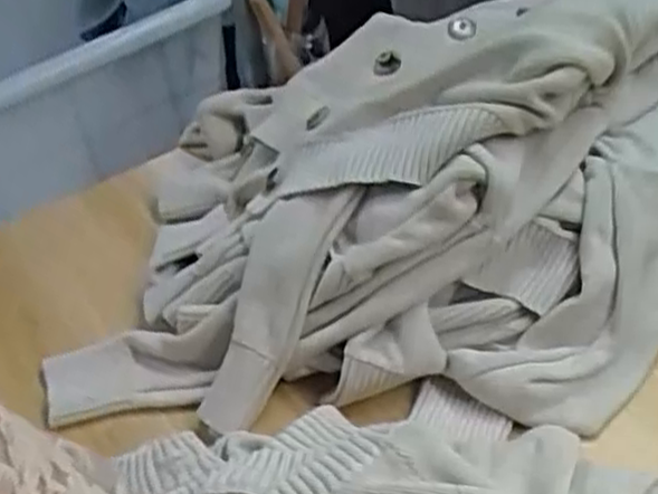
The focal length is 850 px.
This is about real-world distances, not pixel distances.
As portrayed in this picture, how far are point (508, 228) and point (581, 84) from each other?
0.144m

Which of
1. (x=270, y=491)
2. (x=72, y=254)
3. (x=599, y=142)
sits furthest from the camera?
(x=72, y=254)

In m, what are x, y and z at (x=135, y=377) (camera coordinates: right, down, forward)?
(-0.169, 0.116, 0.759)

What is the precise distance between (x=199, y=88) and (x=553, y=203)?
2.368ft

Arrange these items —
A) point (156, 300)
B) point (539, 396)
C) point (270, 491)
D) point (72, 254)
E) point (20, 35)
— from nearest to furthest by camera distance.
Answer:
point (270, 491), point (539, 396), point (156, 300), point (72, 254), point (20, 35)

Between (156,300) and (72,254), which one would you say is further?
(72,254)

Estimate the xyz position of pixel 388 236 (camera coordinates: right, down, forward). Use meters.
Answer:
(0.047, -0.008, 0.673)

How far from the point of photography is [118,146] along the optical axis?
4.212 feet

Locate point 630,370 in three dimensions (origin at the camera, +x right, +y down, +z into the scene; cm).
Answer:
(25.1, 10.2, 67.9)

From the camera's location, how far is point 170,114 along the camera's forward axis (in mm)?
1268

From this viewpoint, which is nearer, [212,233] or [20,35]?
[212,233]

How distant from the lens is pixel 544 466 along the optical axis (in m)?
0.592

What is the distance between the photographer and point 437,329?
69.8 cm

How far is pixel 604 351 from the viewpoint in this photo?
684 mm

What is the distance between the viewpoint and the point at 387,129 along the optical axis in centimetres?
71.5

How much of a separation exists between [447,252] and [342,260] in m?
0.085

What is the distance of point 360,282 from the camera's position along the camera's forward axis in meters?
0.676

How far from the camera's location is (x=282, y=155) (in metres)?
0.810

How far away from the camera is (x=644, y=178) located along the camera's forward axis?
0.711 metres

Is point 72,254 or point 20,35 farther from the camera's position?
point 20,35

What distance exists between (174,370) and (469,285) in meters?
0.268

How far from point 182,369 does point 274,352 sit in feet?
0.355

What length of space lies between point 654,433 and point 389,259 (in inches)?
10.01
